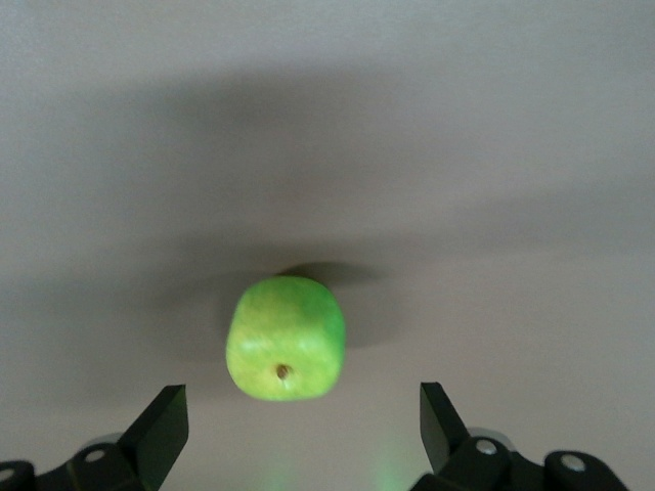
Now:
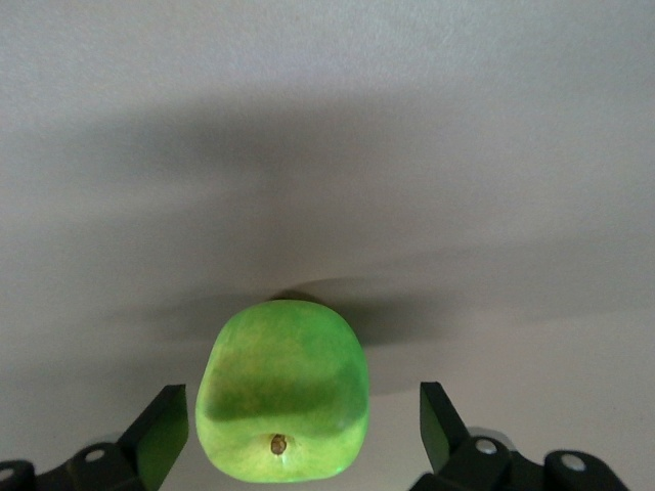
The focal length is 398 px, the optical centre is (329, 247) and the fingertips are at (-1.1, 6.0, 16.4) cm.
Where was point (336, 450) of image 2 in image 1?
[321, 376]
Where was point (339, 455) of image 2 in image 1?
[323, 380]
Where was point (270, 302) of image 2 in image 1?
[277, 277]
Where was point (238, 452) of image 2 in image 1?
[256, 376]
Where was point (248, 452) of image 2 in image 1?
[262, 377]
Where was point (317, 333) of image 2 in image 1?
[311, 299]
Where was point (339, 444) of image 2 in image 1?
[323, 372]
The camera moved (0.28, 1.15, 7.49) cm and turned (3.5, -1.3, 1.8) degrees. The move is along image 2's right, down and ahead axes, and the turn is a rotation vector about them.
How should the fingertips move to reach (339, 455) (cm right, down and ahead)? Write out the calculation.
Same point in image 1: (323, 380)
Lens distortion: small
Without the rotation = (323, 380) rotated by (-3.5, 1.3, -1.8) degrees = (337, 408)
Parallax in y = 408 - 455 = -47 px
Pixels from centre = 408 - 247 = 161 px
Depth = (focal length * move down - pixels from centre * move ahead) / parallax = (398 * 1.15 - 161 * 7.49) / (-47) = (457.7 - 1205.89) / (-47) = -748.19 / (-47) = 15.9 cm
Right of the camera = (x - centre x) * depth / focal length = (339 - 329) * 15.9 / 398 = 0.4 cm
Down from the camera = (y - centre y) * depth / focal length = (455 - 247) * 15.9 / 398 = 8.3 cm
From the fingertips = (right, down, depth) - fingertips = (0.4, 8.3, 15.9) - (-1.1, 6.0, 16.4) = (1.5, 2.3, -0.5) cm
Is that point where the fingertips would close? no
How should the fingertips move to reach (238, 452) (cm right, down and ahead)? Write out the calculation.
Same point in image 1: (256, 376)
Lens distortion: small
Without the rotation = (256, 376) rotated by (-3.5, 1.3, -1.8) degrees = (268, 405)
Parallax in y = 405 - 452 = -47 px
Pixels from centre = 405 - 247 = 158 px
Depth = (focal length * move down - pixels from centre * move ahead) / parallax = (398 * 1.15 - 158 * 7.49) / (-47) = (457.7 - 1183.42) / (-47) = -725.72 / (-47) = 15.4 cm
Right of the camera ~ -3.6 cm
Down from the camera ~ 8.1 cm
From the fingertips = (right, down, depth) - fingertips = (-3.6, 8.1, 15.4) - (-1.1, 6.0, 16.4) = (-2.5, 2.1, -1.0) cm
Is that point where the fingertips would close? no
